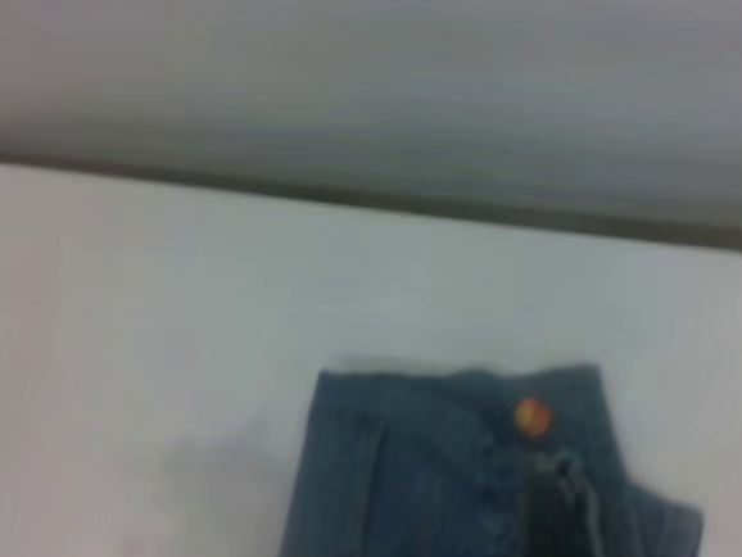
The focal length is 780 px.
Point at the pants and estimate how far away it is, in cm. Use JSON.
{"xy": [399, 514], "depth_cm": 55.0}
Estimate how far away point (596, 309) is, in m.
0.62
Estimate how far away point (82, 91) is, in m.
0.78
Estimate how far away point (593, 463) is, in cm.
56.0
